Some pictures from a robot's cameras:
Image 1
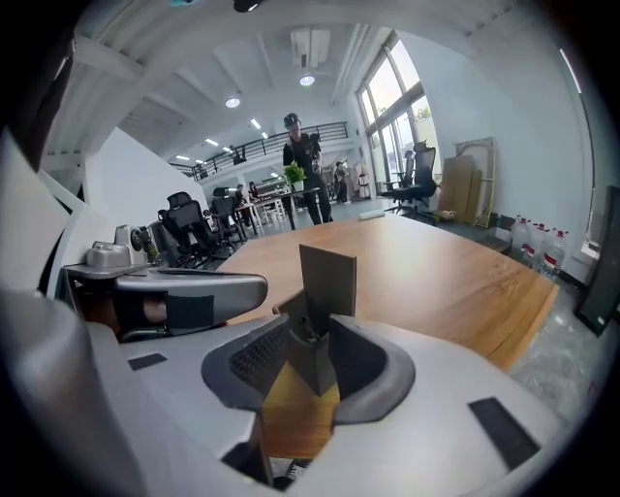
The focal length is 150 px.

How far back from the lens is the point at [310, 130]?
4.55 m.
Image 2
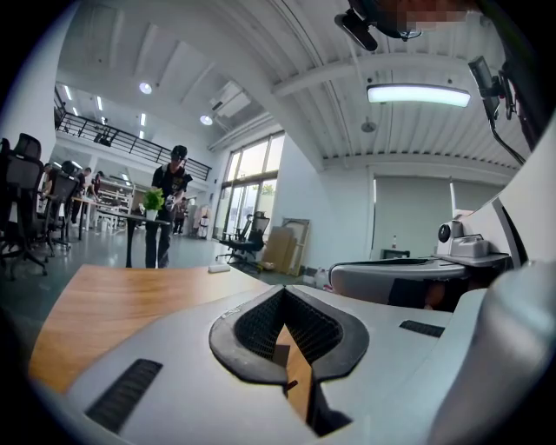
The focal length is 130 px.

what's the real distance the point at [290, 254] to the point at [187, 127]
6.02 m.
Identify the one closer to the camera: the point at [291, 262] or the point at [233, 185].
The point at [291, 262].
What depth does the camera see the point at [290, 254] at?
2.59 m.
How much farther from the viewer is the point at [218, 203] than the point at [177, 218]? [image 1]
0.74 m.
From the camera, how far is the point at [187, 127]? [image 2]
3.87 m.
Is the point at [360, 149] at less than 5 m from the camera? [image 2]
Yes.
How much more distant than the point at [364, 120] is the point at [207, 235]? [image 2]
2.97 m.
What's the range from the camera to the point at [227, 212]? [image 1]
2.26 m.
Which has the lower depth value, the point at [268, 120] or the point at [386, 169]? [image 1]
The point at [386, 169].
